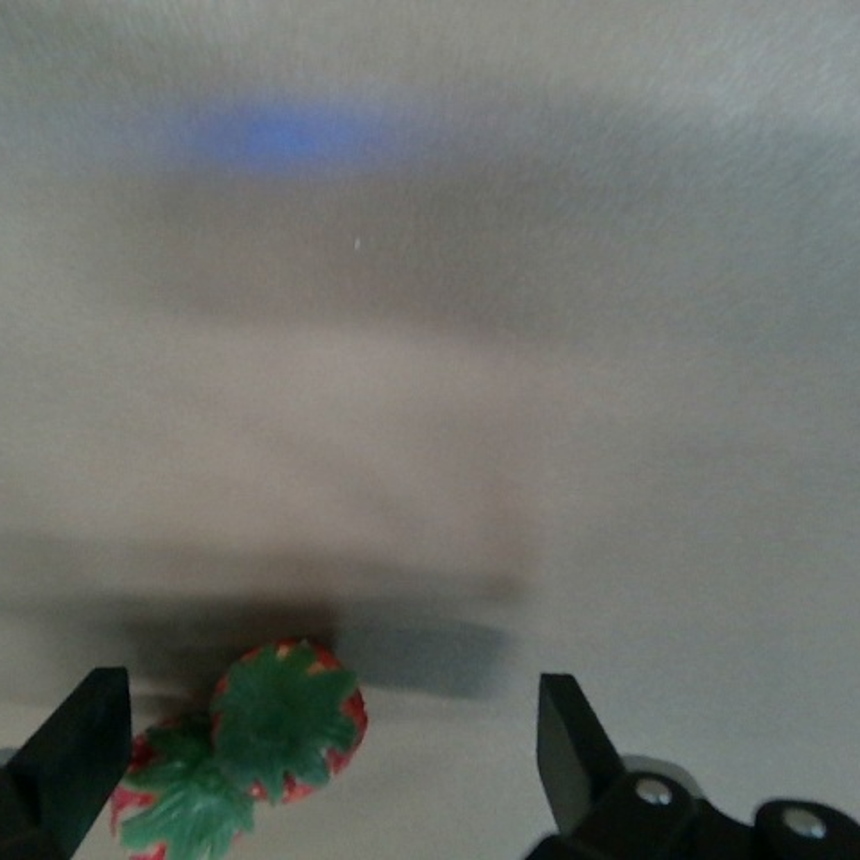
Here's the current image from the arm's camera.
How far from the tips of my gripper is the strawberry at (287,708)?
Distance is 3.2 cm.
